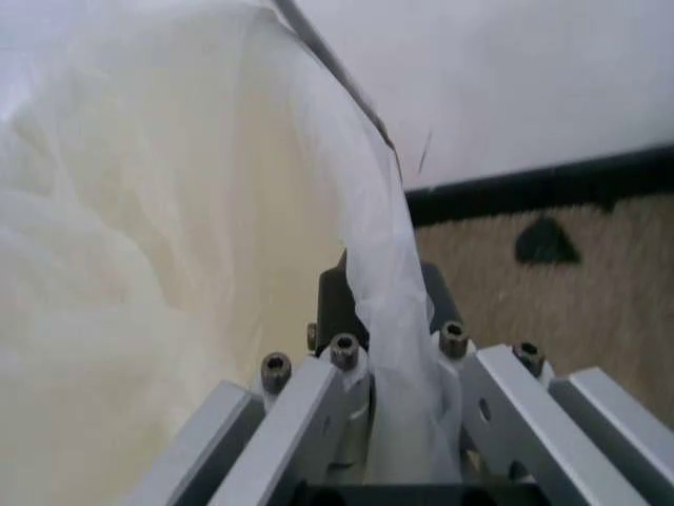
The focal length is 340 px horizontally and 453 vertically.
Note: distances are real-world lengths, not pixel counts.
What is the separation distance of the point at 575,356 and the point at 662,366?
0.066 m

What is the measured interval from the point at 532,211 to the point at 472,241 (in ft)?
0.252

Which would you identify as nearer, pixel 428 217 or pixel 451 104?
pixel 451 104

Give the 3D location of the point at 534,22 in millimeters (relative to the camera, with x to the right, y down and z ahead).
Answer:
(189, -162, 313)

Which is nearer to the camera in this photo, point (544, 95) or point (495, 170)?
point (544, 95)

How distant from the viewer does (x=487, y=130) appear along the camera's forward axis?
0.390 m

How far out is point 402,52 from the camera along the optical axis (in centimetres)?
35.8

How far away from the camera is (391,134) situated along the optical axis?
422 mm

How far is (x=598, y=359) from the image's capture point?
13.06 inches

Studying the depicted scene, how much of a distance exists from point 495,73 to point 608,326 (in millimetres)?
225

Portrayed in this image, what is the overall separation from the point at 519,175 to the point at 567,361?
0.556 feet

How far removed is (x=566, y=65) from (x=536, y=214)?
0.142 m

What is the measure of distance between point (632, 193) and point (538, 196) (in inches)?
3.70

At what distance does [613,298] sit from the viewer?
0.351 meters

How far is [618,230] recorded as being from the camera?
1.242 feet

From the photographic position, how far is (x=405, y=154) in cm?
43.5

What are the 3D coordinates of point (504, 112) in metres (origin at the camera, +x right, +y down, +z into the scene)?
(0.191, -0.118, 0.372)

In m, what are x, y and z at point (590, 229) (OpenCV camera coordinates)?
(0.302, -0.023, 0.392)

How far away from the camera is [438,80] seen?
368 mm

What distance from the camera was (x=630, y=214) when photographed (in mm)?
380
